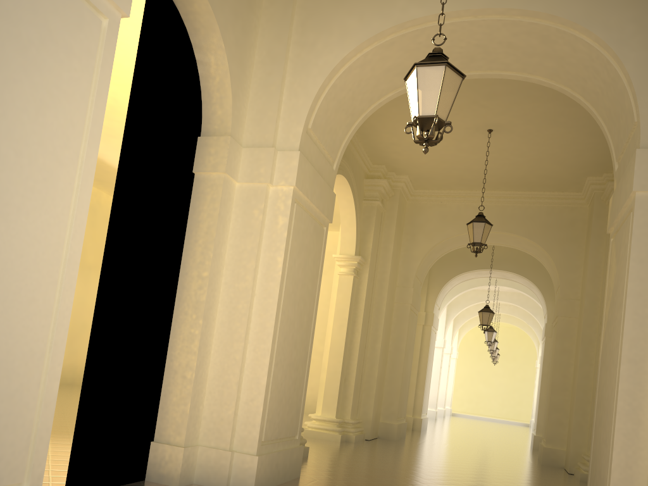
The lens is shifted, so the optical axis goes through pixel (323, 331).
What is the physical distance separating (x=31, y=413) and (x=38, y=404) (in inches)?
3.6

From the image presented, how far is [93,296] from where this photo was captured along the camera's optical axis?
63.1 ft

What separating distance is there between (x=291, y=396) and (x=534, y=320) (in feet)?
84.5

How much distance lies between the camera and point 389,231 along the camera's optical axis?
13937 millimetres

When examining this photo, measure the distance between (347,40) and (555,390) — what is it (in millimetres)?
9786

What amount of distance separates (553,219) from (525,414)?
27.2 metres

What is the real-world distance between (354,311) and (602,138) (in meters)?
6.18

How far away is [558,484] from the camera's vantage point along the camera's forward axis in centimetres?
1019

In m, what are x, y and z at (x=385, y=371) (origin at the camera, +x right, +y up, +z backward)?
(1.61, -1.06, -14.50)

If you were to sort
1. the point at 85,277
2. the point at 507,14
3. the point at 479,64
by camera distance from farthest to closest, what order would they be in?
1. the point at 85,277
2. the point at 479,64
3. the point at 507,14

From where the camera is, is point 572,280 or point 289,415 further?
point 572,280

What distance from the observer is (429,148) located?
12.0 meters

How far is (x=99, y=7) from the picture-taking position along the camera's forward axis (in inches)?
135

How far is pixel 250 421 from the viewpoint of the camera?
20.9 ft

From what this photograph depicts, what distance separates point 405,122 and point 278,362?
6659 mm

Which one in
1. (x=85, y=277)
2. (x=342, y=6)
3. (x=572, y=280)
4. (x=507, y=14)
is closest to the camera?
(x=507, y=14)

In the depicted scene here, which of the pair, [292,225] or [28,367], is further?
[292,225]

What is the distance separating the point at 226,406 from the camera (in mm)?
6367

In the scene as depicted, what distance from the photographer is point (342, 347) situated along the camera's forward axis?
41.9ft

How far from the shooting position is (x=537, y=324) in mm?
29915

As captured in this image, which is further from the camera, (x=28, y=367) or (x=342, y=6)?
(x=342, y=6)

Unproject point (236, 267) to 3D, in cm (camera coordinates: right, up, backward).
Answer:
(-103, 76, -654)

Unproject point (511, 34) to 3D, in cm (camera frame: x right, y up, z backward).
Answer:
(217, 343, -640)
